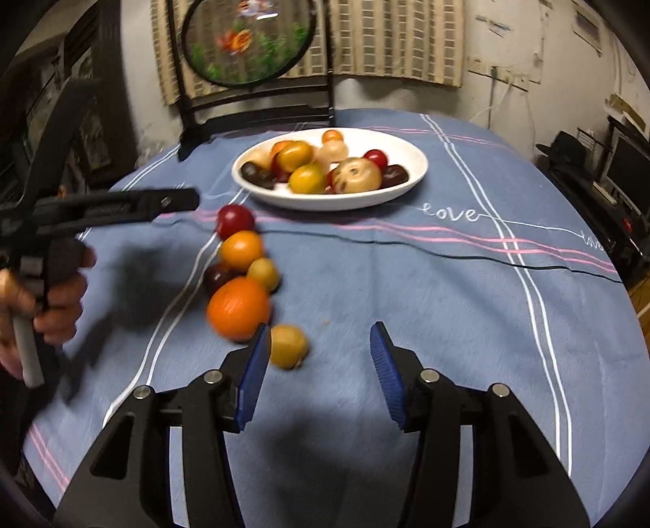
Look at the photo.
The real-world distance between the spot at 116,167 and the spot at 449,229 is approximately one thousand seven hundred eleven millimetres.
The real-world distance between the spot at 218,284 and the spot at 154,124 is approximately one thousand five hundred seventy-nine millimetres.
The real-world distance between the spot at 176,167 and the spot at 409,249 is approximately four hundred seventy-six millimetres.
